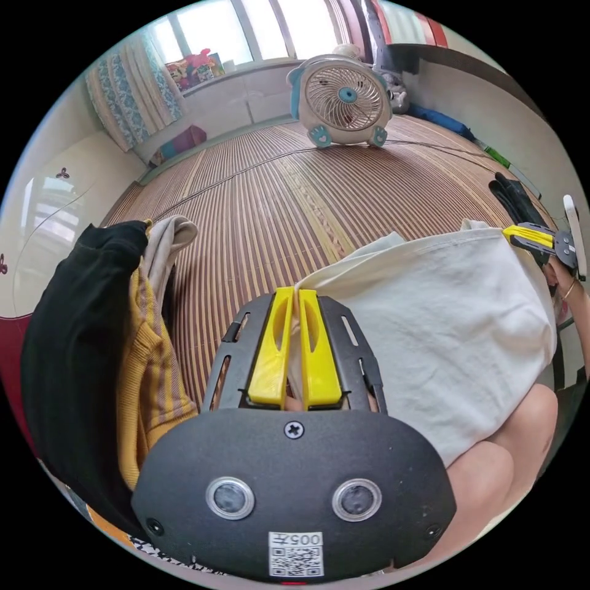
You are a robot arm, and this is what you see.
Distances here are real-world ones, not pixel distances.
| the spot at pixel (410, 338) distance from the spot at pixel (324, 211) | 22.4 cm |
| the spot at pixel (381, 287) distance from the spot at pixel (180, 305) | 29.2 cm |
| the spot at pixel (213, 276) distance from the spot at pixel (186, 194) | 41.9 cm |
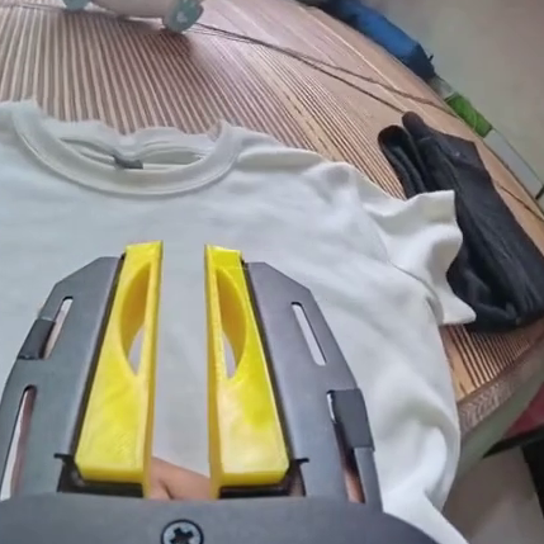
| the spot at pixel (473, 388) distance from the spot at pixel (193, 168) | 35.8 cm |
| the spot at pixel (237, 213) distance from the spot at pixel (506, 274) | 34.5 cm |
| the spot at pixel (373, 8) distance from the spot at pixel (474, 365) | 173.1 cm |
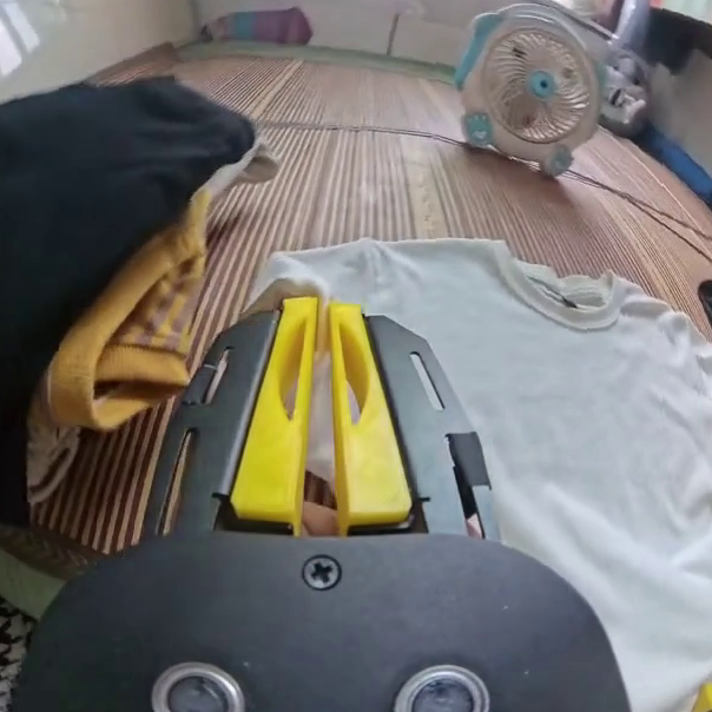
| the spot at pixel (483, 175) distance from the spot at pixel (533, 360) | 36.5 cm |
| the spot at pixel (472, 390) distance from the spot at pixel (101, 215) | 29.2 cm |
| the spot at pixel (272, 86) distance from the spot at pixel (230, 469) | 94.3 cm |
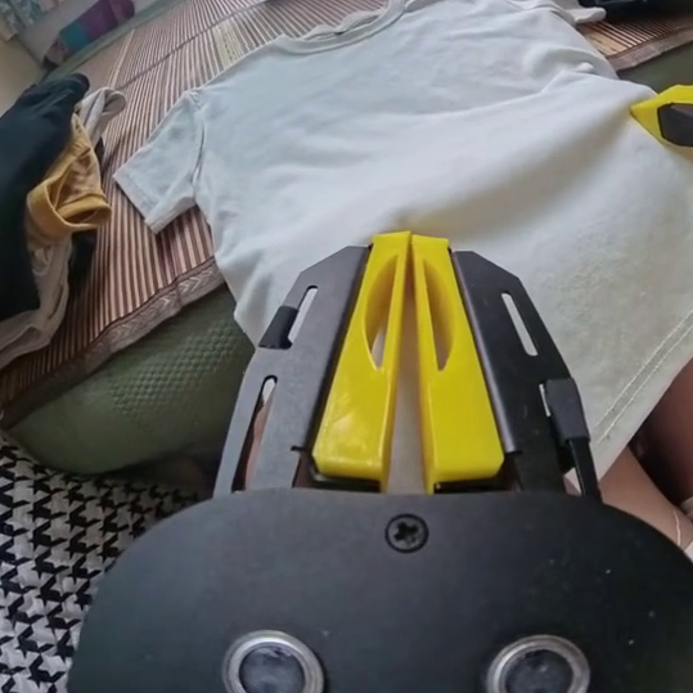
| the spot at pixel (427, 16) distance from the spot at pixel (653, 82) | 34.1 cm |
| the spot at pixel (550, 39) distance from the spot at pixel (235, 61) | 47.8 cm |
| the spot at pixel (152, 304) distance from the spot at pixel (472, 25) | 52.8 cm |
